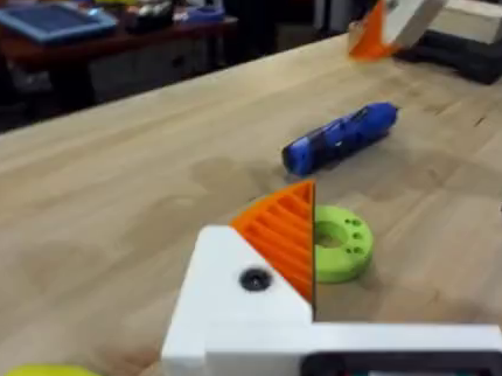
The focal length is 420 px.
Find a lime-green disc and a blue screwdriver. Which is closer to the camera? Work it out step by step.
Lime-green disc: pixel (341, 243), depth ≈ 41.1 cm
Blue screwdriver: pixel (339, 138), depth ≈ 52.7 cm
Comparison: 41.1 < 52.7
Answer: lime-green disc
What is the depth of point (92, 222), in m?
0.42
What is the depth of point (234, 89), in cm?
71.8
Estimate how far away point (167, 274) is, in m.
0.37
